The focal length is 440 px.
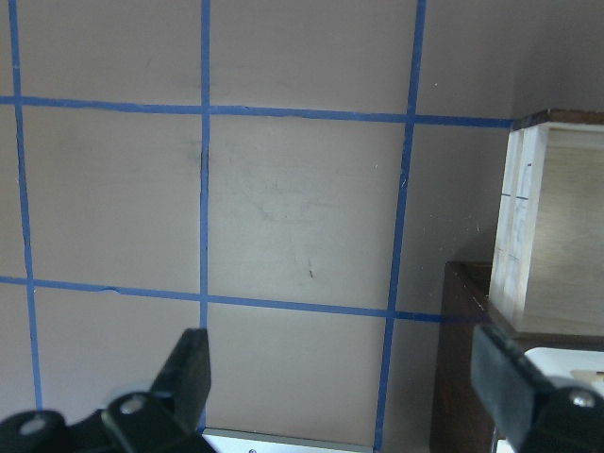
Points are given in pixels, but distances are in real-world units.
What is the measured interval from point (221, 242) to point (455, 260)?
0.289m

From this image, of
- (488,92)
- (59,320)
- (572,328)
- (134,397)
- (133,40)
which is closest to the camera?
(134,397)

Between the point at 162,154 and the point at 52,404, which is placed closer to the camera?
the point at 162,154

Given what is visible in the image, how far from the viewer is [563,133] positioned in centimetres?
36.9

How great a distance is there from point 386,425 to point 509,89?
1.436 ft

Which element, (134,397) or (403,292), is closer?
(134,397)

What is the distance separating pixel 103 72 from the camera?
53.9cm

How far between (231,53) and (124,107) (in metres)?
0.151

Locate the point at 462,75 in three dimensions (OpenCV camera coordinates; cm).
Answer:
(17.8, -17.0, 49.6)

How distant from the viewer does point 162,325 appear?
57.7 centimetres

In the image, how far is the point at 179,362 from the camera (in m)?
0.117

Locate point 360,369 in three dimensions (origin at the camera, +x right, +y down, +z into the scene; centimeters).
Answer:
(7.0, 18.4, 55.8)

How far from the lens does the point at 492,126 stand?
1.643 feet

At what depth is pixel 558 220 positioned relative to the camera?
39.2 centimetres

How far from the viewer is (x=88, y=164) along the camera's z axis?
1.828 feet

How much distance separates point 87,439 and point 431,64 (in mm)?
502

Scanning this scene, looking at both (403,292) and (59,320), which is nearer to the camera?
(403,292)

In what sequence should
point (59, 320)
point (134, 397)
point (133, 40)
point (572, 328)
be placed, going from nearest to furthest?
point (134, 397) → point (572, 328) → point (133, 40) → point (59, 320)

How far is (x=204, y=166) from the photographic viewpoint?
54.2 cm

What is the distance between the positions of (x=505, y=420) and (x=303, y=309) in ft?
1.459

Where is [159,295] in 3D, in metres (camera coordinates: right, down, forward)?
(-0.193, 0.092, 0.572)

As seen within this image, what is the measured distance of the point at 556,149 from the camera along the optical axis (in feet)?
1.238

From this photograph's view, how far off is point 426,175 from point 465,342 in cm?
19.4
